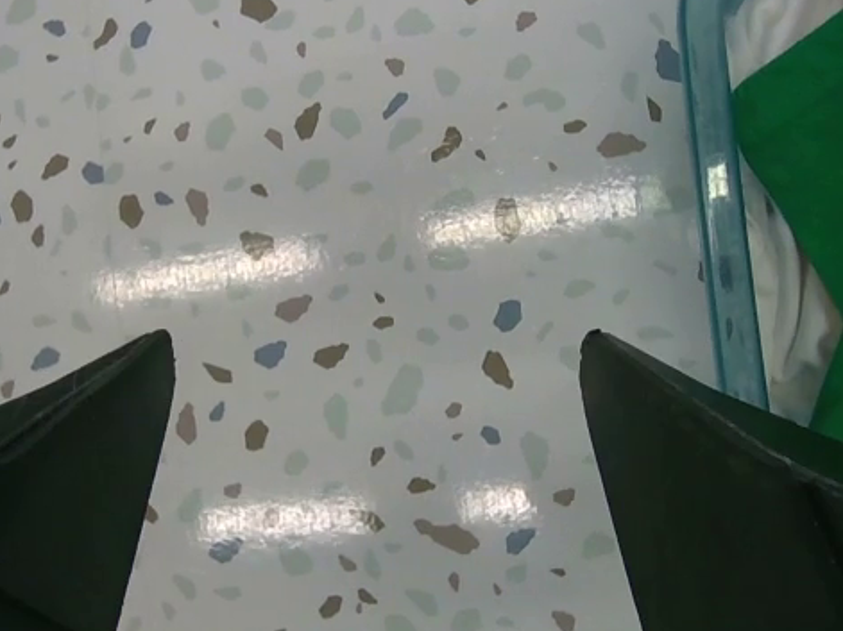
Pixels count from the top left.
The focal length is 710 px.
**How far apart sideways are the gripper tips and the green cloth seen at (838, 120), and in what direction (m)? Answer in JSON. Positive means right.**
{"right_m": 0.153}

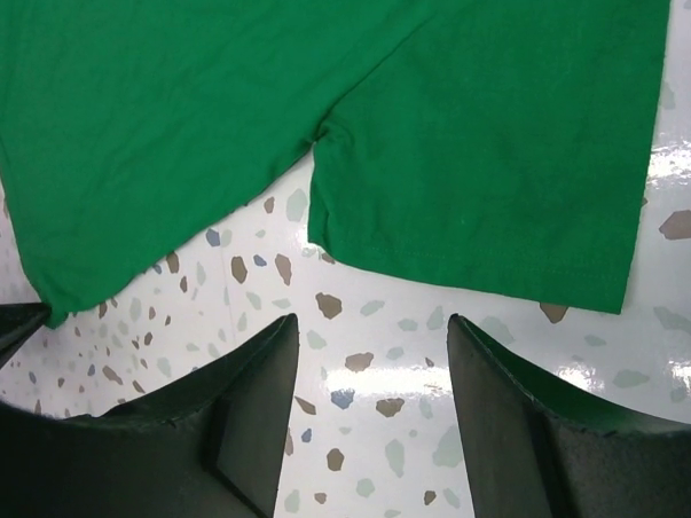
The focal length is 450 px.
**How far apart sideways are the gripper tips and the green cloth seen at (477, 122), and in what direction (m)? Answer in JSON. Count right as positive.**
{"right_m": 0.050}

